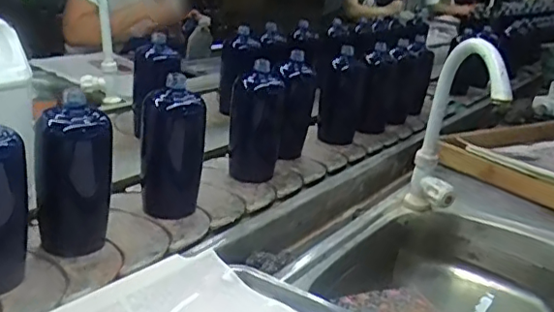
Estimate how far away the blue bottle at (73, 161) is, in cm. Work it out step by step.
Edges: (73, 87), (73, 257)
Physical span ≈ 20.0 cm
Span in pixels = 257 − 87 = 170 px
Focal length ≈ 580 px
Depth = focal length × physical span / span in pixels = 580 × 20.0 / 170 = 68.2 cm
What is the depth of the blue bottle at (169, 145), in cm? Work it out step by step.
Edges: (174, 72), (171, 219)
Physical span ≈ 20.3 cm
Span in pixels = √((174 − 171)² + (219 − 72)²) = 147 px
Depth = focal length × physical span / span in pixels = 580 × 20.3 / 147 = 80.1 cm
